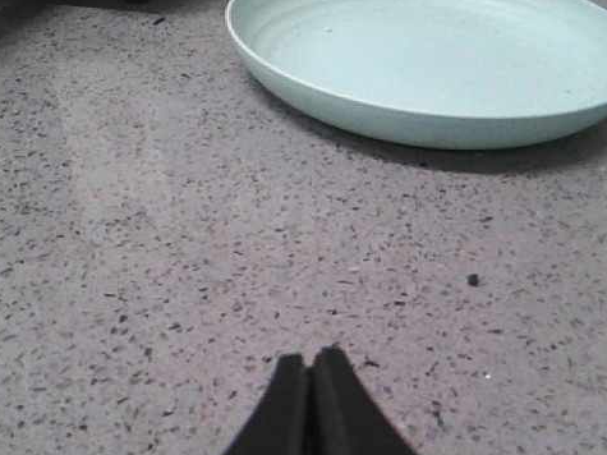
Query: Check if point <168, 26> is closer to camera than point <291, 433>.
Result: no
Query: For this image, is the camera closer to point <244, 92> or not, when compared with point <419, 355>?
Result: no
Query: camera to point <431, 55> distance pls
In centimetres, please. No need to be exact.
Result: about 34 cm
